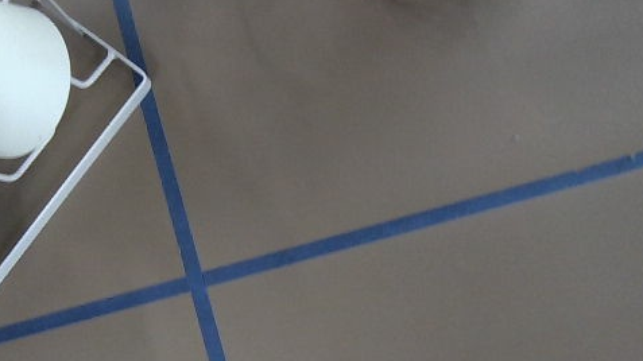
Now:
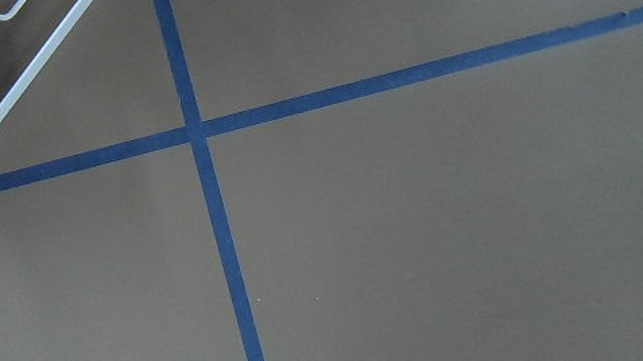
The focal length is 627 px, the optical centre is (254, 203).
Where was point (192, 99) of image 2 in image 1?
[192, 249]
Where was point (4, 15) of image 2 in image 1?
[12, 176]
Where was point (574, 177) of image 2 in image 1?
[588, 326]
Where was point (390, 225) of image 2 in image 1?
out of view
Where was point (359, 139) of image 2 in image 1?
[360, 288]
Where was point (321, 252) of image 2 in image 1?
out of view
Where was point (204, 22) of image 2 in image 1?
[204, 174]
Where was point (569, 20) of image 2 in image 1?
[572, 165]
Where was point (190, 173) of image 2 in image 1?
[190, 323]
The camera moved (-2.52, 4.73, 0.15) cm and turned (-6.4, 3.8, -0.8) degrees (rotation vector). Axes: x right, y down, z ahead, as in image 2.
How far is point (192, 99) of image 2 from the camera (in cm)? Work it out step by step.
In image 1: (192, 249)
Lens distortion: small
Without the rotation = (192, 249) rotated by (6.4, -3.8, 0.8) degrees = (150, 178)
Shift in y = 178 - 99 = 79 px
Pixels from centre = 178 - 203 = -25 px
Depth = (focal length · move down - pixels from centre · move ahead) / shift = (627 · 4.73 - (-25) · 0.15) / 79 = (2965.71 - (-3.75)) / 79 = 2969.46 / 79 = 37.6 cm
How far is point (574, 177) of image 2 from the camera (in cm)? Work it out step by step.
In image 1: (588, 326)
Lens distortion: small
Without the rotation = (588, 326) rotated by (6.4, -3.8, 0.8) degrees = (531, 256)
Shift in y = 256 - 177 = 79 px
Pixels from centre = 256 - 203 = 53 px
Depth = (focal length · move down - pixels from centre · move ahead) / shift = (627 · 4.73 - 53 · 0.15) / 79 = (2965.71 - 7.95) / 79 = 2957.76 / 79 = 37.4 cm
